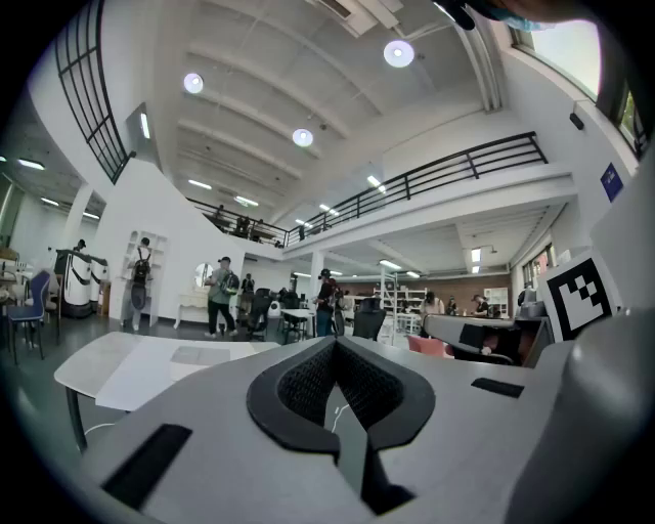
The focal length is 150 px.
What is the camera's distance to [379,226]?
2956mm

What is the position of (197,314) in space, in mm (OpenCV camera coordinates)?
(-3172, 1237, 2842)

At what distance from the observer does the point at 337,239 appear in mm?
3733

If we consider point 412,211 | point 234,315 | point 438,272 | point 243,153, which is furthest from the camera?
point 438,272

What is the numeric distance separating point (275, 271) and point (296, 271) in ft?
3.026

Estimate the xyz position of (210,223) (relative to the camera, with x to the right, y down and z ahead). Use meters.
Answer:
(-3.037, -0.952, 3.210)

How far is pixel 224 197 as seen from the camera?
266.02 inches

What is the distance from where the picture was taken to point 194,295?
275.1 cm

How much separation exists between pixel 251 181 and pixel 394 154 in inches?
242.56

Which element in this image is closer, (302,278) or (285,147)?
(285,147)

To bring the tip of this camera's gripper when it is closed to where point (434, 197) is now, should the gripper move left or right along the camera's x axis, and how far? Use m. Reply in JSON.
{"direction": "right", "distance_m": 1.710}

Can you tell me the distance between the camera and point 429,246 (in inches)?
154.10

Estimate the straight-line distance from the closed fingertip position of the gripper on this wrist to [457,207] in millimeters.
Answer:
2915

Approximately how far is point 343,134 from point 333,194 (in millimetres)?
3000

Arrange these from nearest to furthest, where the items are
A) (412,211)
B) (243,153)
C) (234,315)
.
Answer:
(412,211)
(234,315)
(243,153)

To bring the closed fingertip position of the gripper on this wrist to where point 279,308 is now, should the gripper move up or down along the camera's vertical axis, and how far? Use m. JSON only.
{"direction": "down", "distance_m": 1.145}

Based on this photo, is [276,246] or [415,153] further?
[276,246]

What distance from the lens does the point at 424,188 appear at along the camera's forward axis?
2.580 metres

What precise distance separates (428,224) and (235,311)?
173.98 inches

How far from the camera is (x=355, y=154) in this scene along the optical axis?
4122 millimetres

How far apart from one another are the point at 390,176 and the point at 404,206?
1.163m

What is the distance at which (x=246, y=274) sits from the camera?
5.493 m

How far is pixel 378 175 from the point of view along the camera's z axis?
5.577 m

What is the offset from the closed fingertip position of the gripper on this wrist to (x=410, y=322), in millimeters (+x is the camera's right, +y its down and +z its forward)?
(3168, 2435, 5589)

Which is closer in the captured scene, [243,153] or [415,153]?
[415,153]

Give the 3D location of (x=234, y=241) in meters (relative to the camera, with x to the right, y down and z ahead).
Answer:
(-3.312, -0.709, 4.722)

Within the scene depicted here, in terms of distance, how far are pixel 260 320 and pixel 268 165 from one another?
586.8 cm
